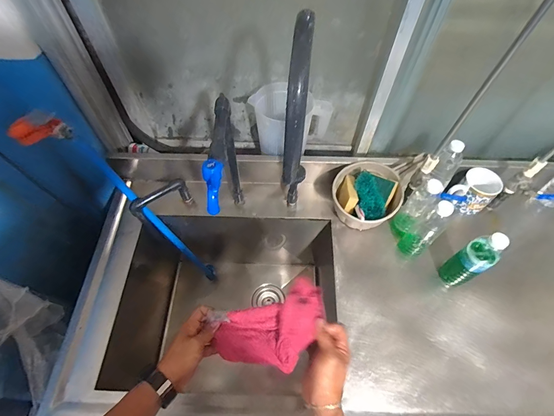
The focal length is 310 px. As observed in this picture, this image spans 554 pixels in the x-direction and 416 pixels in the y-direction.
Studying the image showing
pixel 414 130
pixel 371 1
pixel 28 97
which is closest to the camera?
pixel 371 1

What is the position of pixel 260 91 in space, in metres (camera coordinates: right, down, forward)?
(-0.040, -0.279, 0.742)

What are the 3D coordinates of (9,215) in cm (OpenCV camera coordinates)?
(-61.5, 1.8, 71.3)

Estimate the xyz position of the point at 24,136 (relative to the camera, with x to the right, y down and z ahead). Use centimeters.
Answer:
(-50.3, -14.2, 61.9)

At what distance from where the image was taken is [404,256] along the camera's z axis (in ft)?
2.701

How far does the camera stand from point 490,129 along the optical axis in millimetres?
847

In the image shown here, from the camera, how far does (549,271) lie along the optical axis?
2.501ft

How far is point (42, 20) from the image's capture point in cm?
61.6

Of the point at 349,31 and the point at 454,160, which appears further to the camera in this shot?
the point at 454,160

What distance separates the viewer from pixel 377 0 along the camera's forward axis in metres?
0.611

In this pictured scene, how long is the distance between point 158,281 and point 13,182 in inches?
20.05

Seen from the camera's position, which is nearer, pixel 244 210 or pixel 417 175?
pixel 417 175

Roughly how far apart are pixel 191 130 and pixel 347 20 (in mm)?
515

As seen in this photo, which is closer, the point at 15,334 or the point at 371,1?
the point at 371,1

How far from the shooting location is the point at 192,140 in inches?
37.83

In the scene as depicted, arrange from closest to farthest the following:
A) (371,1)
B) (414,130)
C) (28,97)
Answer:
(371,1), (28,97), (414,130)

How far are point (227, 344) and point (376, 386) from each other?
0.335m

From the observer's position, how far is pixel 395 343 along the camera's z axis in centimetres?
69.8

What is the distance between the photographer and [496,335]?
2.385ft

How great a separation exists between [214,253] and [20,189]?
1.912 feet

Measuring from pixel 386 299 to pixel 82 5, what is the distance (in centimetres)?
94.3

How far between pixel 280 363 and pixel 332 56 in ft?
2.123

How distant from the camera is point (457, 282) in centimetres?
75.4
